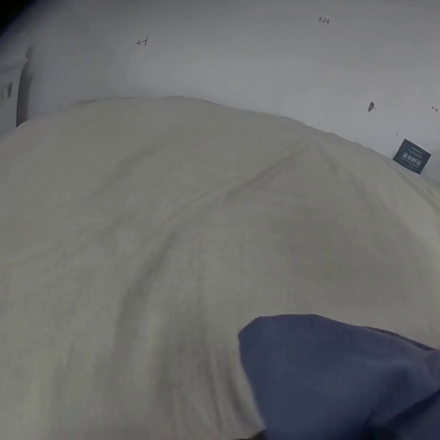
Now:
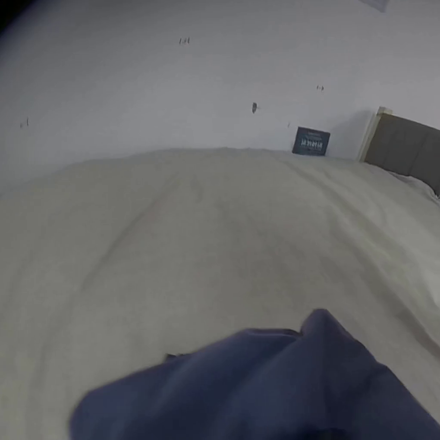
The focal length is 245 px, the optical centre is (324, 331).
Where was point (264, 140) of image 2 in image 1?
[370, 141]
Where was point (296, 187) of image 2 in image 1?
[411, 195]
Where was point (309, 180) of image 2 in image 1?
[418, 193]
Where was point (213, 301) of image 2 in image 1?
[367, 264]
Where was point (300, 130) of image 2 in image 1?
[405, 142]
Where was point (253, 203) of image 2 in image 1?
[381, 194]
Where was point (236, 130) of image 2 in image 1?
[348, 122]
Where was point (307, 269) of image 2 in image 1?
[434, 271]
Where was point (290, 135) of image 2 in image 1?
[395, 144]
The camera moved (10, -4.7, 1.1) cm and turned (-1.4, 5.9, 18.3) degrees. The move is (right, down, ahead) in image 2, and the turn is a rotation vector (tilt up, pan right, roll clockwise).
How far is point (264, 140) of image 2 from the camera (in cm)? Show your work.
Same point in image 1: (370, 141)
Lens distortion: too large to triangulate
Depth ≈ 83.7 cm
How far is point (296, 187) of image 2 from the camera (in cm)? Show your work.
Same point in image 1: (411, 195)
Lens distortion: too large to triangulate
Depth ≈ 47.5 cm
